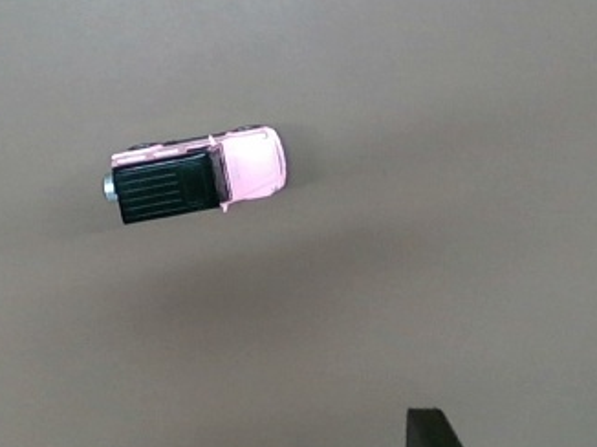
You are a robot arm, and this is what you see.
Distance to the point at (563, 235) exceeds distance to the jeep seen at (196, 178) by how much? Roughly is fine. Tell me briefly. Roughly 3 inches farther from the camera.
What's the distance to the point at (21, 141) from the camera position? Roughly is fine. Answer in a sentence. The camera is 21 inches from the point at (21, 141).
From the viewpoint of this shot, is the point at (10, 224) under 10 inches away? no
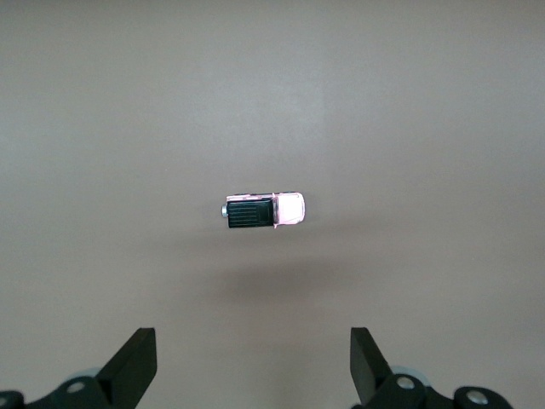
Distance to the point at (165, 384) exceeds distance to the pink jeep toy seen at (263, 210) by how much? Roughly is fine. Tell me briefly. Roughly 4 inches farther from the camera.
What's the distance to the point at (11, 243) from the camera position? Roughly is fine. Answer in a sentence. The camera is 22 inches from the point at (11, 243).
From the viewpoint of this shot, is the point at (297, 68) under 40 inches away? yes
